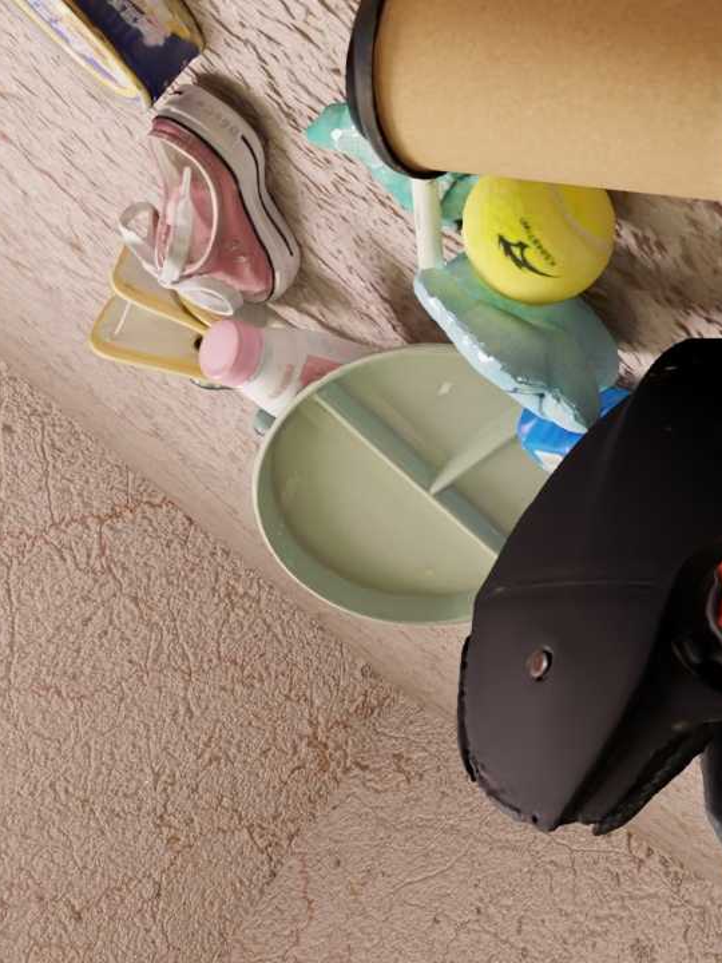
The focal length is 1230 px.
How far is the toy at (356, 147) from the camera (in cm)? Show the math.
Opposite edges: (310, 123), (464, 207)
Actual size ≈ 8.5 cm
Apparent size = √((464 - 310)² + (207 - 123)²) = 175 px
Depth = focal length · actual size / apparent size = 1230 · 8.5 / 175 = 59.7 cm
